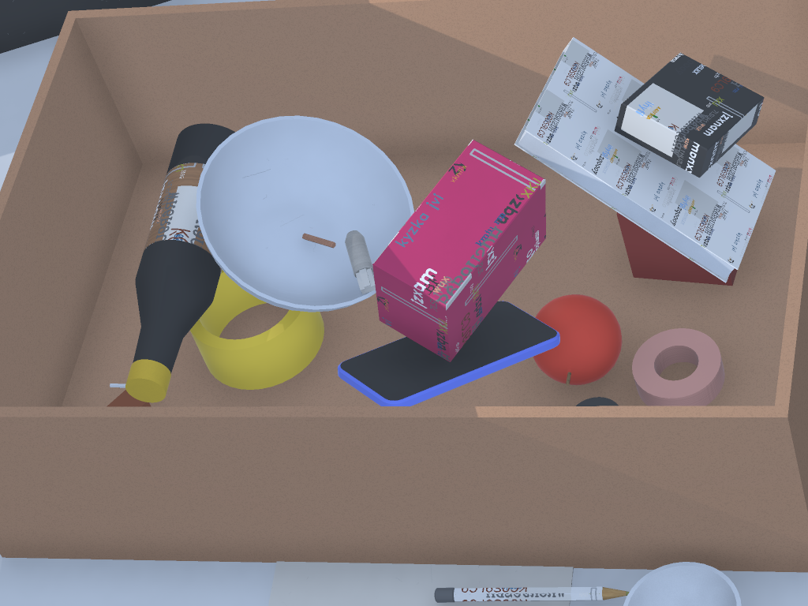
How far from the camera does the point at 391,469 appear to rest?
1690 millimetres

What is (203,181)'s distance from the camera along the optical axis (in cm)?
184.1

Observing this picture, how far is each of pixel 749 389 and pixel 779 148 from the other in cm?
23.3

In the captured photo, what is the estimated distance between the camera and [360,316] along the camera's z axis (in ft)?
6.354

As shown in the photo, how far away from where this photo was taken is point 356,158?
1.896 metres

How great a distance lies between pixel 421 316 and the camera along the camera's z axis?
1.725m

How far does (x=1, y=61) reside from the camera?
2.241 metres

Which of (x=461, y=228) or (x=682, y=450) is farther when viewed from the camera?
(x=461, y=228)

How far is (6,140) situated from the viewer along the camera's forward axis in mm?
2172

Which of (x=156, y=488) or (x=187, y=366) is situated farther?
(x=187, y=366)

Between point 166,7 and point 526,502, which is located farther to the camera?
point 166,7

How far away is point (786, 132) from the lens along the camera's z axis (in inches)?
76.28

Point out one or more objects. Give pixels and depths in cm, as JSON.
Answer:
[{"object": "pencil", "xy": [526, 594], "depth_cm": 172.4}]

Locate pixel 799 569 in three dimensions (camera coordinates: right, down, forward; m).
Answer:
(0.263, 0.177, 1.692)

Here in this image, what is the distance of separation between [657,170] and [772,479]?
0.273 meters

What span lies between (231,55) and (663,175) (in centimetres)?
38.6

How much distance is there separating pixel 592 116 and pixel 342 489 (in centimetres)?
32.0

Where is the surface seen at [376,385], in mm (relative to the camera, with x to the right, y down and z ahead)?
(-19, 56, 1734)
